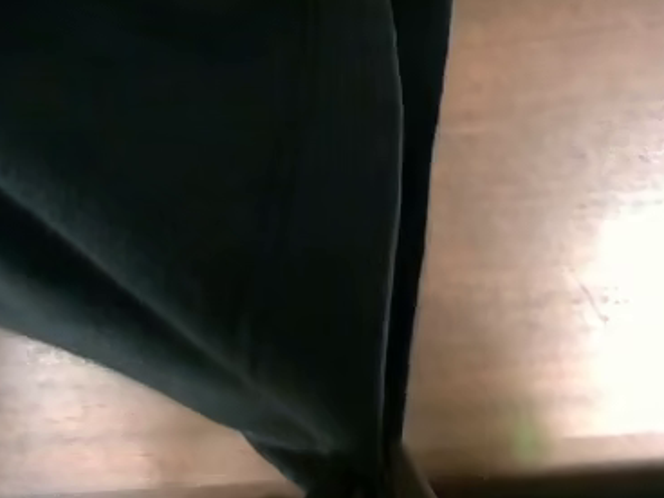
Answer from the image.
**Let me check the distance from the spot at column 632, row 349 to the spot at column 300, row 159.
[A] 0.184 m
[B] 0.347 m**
A

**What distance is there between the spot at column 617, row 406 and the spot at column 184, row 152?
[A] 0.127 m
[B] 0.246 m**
B

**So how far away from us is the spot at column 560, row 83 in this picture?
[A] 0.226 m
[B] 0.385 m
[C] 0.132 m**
A

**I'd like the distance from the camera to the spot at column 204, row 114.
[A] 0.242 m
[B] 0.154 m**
A

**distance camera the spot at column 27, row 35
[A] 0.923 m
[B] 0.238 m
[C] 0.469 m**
B

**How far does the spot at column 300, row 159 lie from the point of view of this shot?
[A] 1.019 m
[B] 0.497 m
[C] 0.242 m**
C

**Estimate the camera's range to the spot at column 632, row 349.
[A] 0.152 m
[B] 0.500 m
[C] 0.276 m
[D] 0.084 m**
C

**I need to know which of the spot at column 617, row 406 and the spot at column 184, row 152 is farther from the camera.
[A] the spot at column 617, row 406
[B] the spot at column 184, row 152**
A

